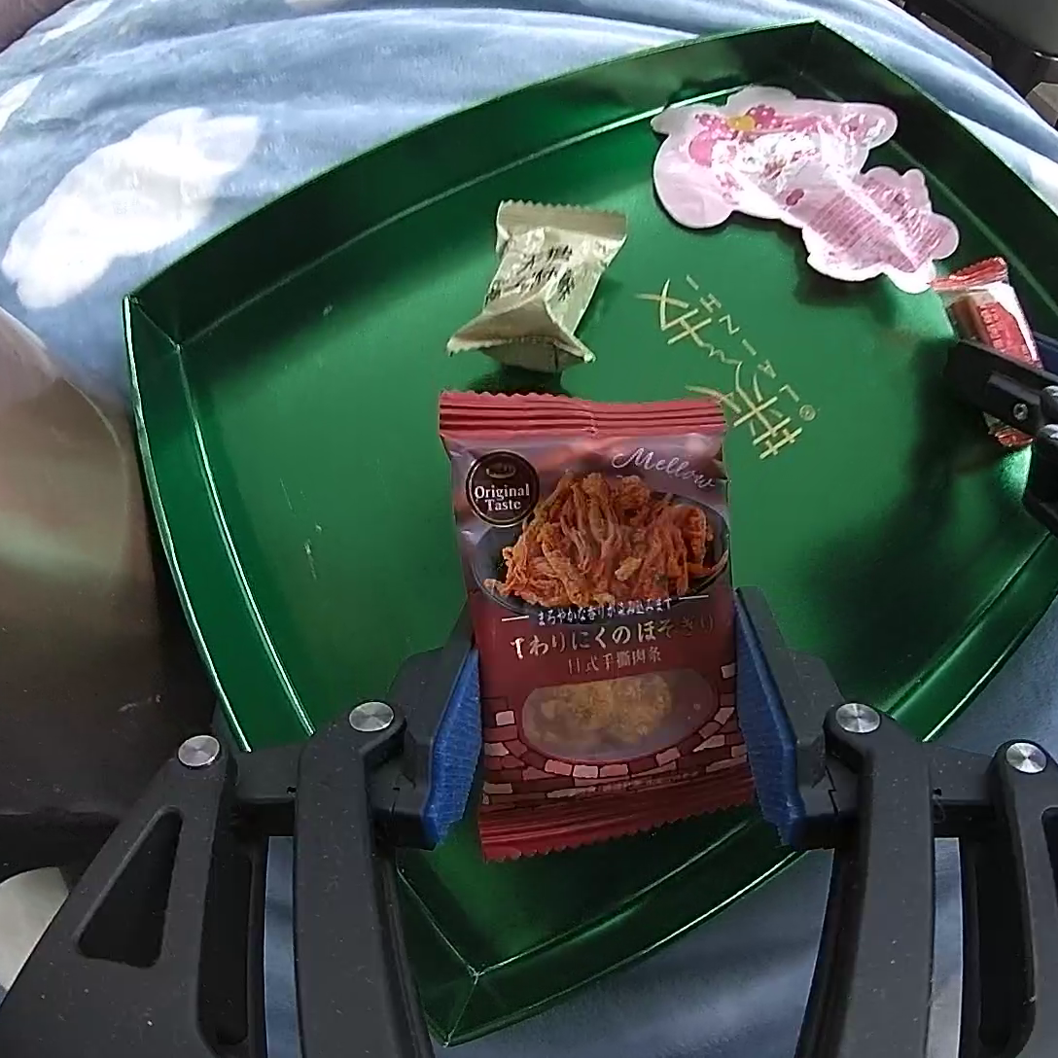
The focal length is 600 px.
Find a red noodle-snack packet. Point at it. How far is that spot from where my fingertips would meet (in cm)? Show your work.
Where the fingertips would meet: at (608, 607), depth ≈ 13.1 cm
Red noodle-snack packet: at (587, 511), depth ≈ 10.7 cm
Ahead = object depth - fingertip depth = 10.7 - 13.1 = -2.4 cm
Right of the fingertips ≈ -0.4 cm
Down from the fingertips ≈ -2.4 cm
Total distance = √(ahead² + right² + down²) = √((-2.4)² + (-0.4)² + (-2.4)²) = 3.4 cm
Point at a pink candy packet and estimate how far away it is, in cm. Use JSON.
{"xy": [771, 156], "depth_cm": 19.6}
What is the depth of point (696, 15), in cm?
24.7
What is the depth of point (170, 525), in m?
0.11
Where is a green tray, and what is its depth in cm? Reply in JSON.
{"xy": [291, 367], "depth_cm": 16.5}
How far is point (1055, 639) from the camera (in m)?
0.13
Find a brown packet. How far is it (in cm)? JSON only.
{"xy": [555, 252], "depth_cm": 15.8}
